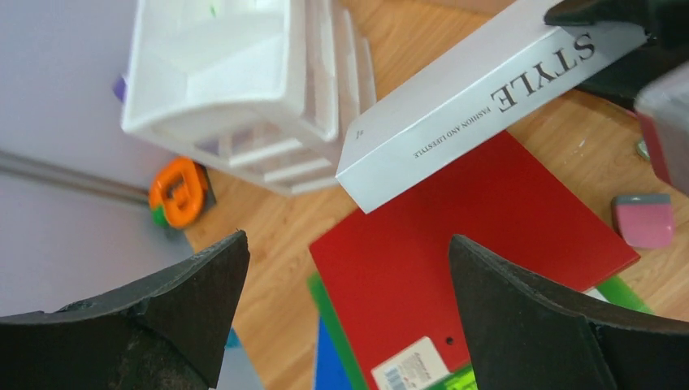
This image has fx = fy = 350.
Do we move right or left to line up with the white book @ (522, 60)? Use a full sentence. To line up with the white book @ (522, 60), the gripper must shift right.
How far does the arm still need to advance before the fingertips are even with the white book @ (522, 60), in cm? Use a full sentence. In the pointing direction, the distance still to close between the jaws and the white book @ (522, 60) is 13.4cm.
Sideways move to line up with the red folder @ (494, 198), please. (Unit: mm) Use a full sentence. The sideways correction needed to align the end effector with the red folder @ (494, 198) is 166mm to the right.
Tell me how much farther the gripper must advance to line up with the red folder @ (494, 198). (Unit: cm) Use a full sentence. Moving straight along its axis, the tool tip reaches the level of the red folder @ (494, 198) after 17.5cm.
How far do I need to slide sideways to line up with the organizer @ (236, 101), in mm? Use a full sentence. To be in line with the organizer @ (236, 101), the fingertips should slide 93mm to the left.
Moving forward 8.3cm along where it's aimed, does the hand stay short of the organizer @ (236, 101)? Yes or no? Yes.
